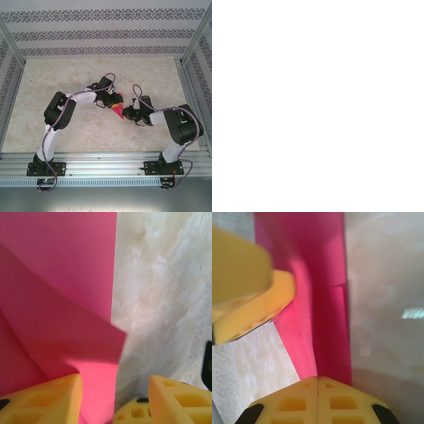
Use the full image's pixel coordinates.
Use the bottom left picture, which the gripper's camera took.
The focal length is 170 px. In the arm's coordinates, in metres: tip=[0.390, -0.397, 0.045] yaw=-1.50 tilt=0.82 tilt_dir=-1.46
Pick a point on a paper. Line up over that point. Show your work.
Paper: at (55, 278)
Going straight down, the gripper lands at: (99, 371)
Gap right in the picture ~ -0.014 m
Gap up in the picture ~ 0.055 m
Picture right, in the arm's axes = (cos(yaw), sin(yaw)) = (cos(-1.50), sin(-1.50)) = (0.071, -0.997)
Picture up, in the arm's axes = (-sin(yaw), cos(yaw)) = (0.997, 0.071)
Move = gap right * picture right + gap up * picture up = -0.014 * (0.071, -0.997) + 0.055 * (0.997, 0.071) = (0.054, 0.018) m
Goal = tip + move = (0.390, -0.397) + (0.054, 0.018) = (0.444, -0.379) m
Length of the move = sqrt(0.054**2 + 0.018**2) = 0.057 m
Already lined up (within 0.02 m)? 0.057 >= 0.02, so no
